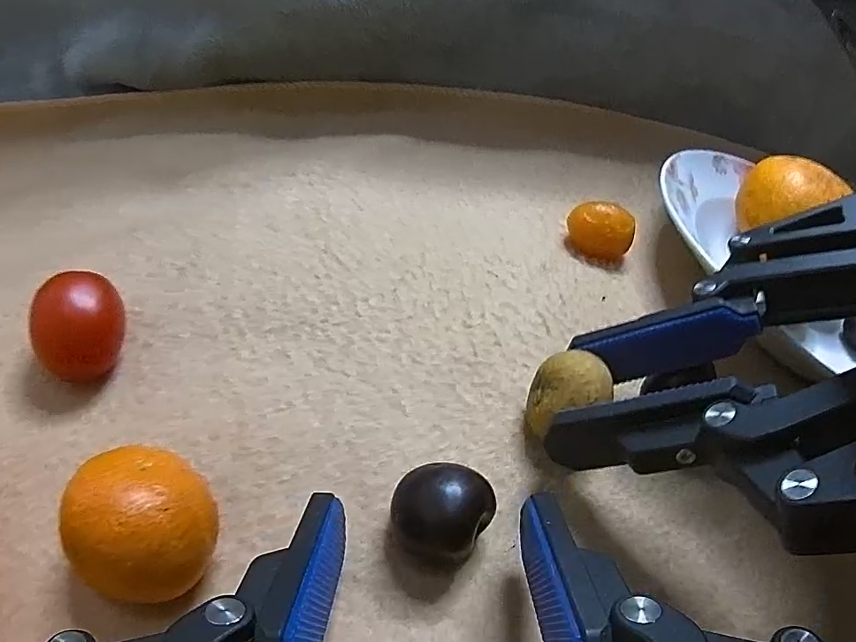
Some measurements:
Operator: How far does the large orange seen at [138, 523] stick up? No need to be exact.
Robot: Its top is 3 centimeters up.
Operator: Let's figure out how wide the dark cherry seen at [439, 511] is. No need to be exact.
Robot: Close to 2 centimeters.
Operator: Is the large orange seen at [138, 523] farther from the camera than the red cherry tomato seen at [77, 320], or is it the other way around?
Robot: The red cherry tomato is farther.
